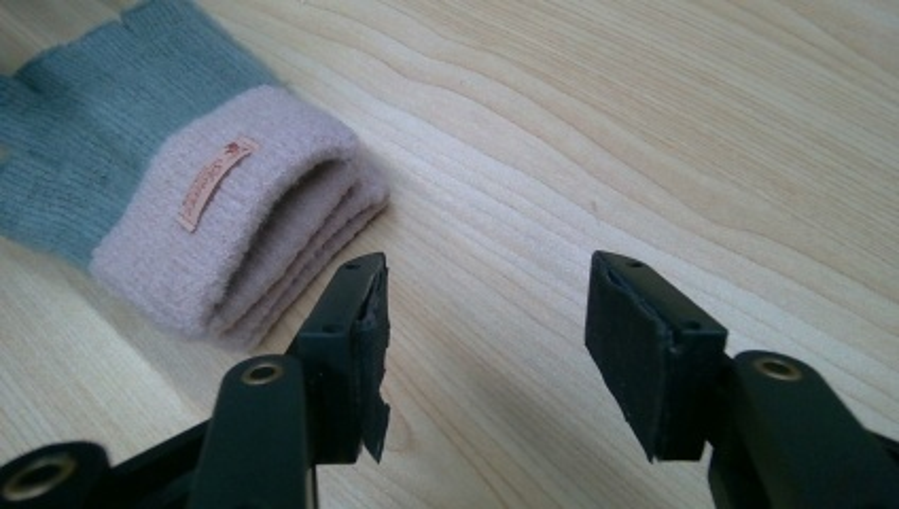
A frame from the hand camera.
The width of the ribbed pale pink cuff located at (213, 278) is 0.078 meters.
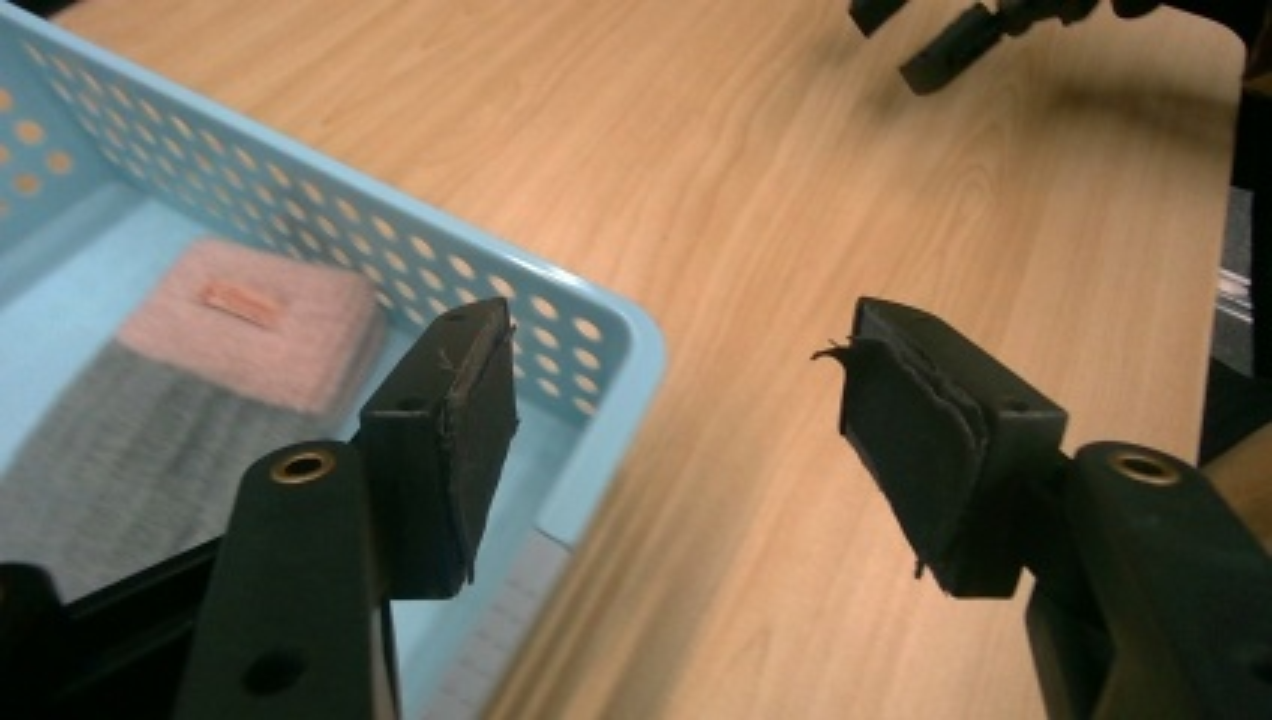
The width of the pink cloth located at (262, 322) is 0.049 meters.
